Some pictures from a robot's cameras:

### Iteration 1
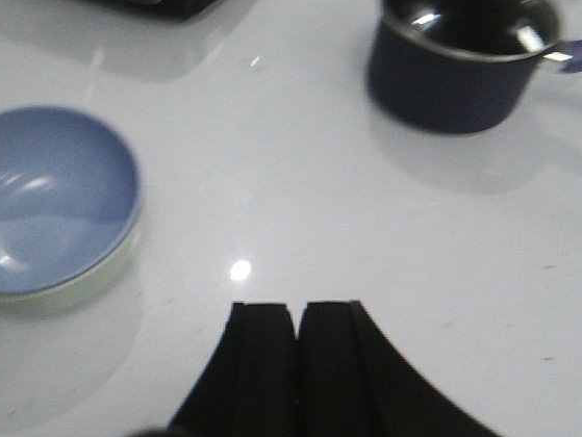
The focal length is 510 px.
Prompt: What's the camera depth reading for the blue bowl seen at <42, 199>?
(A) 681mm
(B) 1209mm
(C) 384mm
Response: C


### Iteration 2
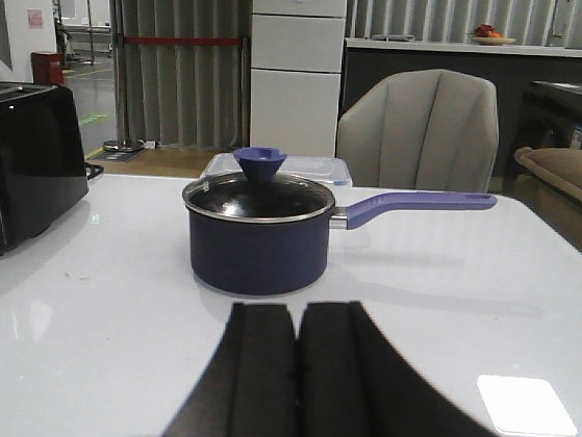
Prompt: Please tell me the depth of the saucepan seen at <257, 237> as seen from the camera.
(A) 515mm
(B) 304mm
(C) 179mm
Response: A

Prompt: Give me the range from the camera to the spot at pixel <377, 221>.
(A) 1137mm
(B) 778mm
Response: B

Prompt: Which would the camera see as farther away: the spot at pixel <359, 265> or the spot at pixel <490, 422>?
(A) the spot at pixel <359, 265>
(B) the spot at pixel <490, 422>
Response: A

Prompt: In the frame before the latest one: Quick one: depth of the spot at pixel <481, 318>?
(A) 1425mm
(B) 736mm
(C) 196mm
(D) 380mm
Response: D

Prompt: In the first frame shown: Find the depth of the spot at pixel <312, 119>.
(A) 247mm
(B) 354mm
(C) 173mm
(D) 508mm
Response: D

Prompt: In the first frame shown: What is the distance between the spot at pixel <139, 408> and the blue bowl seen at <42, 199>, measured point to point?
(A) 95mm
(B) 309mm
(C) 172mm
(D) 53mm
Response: C

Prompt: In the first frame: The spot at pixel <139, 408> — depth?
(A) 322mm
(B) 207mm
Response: A

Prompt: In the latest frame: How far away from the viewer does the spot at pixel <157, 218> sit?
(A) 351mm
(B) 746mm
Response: B

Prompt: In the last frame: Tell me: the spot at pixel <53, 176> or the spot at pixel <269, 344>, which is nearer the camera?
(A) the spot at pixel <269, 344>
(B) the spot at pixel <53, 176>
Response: A

